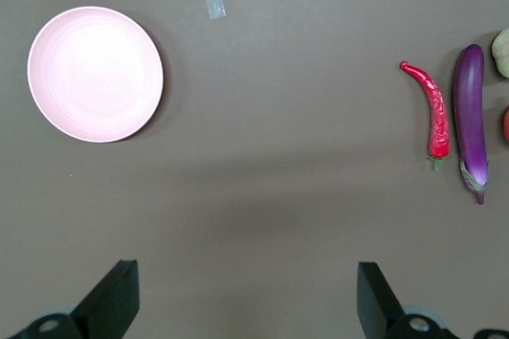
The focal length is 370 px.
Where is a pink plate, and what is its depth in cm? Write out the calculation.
Position in the image: (94, 63)
Edge pixels: (28, 74), (163, 74)
Size in pixels = 163 - 28 = 135 px
Real size: about 19.9 cm
Depth = focal length * real size / size in pixels = 370 * 19.9 / 135 = 54.5 cm
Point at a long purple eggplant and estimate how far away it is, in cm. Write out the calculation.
Position in the image: (471, 63)
Edge pixels: (467, 47), (472, 192)
Size in pixels = sqrt((472 - 467)^2 + (192 - 47)^2) = 145 px
Real size: about 22.4 cm
Depth = focal length * real size / size in pixels = 370 * 22.4 / 145 = 57.2 cm
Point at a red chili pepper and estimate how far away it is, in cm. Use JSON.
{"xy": [438, 139], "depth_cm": 56.4}
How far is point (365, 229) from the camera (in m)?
0.605
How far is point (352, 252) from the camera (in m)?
0.610
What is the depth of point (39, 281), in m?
0.613
